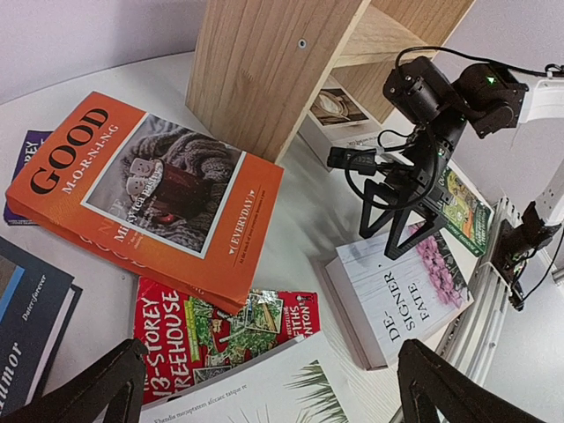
Which is closest to the camera between the surface at 499,67 and the surface at 522,289?
A. the surface at 499,67
B. the surface at 522,289
A.
Which is closest to the camera between the surface at 129,366 and the surface at 515,231?
A. the surface at 129,366
B. the surface at 515,231
A.
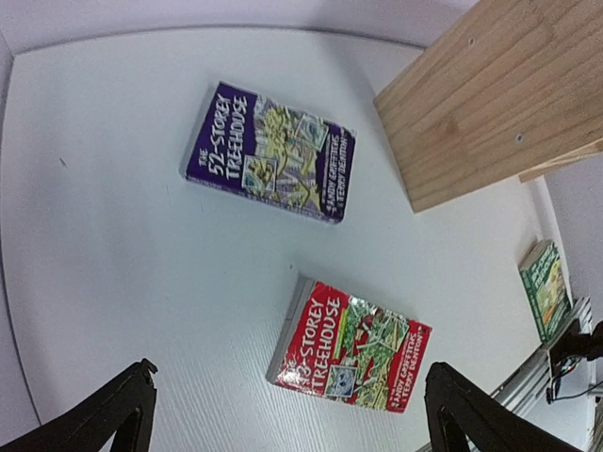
Which is closest to the camera between the surface at 127,379 and the surface at 216,36?
A. the surface at 216,36
B. the surface at 127,379
B.
Which is closest to the camera between the surface at 64,370 and the surface at 56,23?
A. the surface at 64,370
B. the surface at 56,23
A.
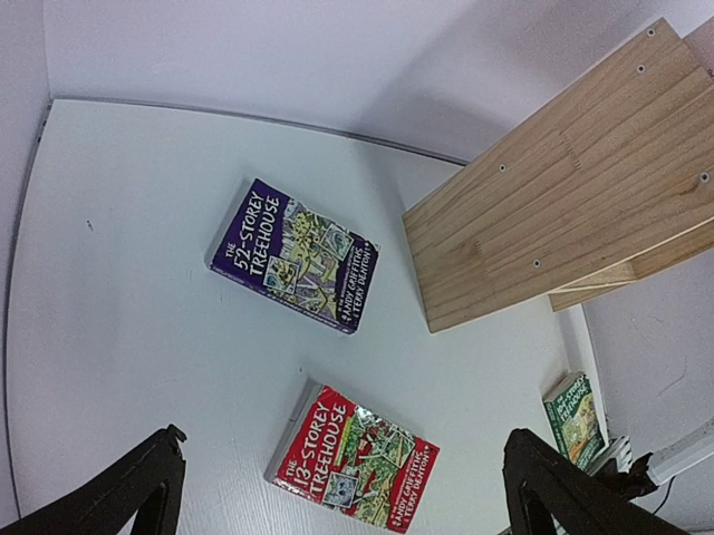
Which is closest to the camera between the surface at 542,448 and the surface at 591,317?
A. the surface at 591,317
B. the surface at 542,448
B.
Which is closest to the camera between the surface at 396,523 and the surface at 626,377?
A. the surface at 626,377
B. the surface at 396,523
B.
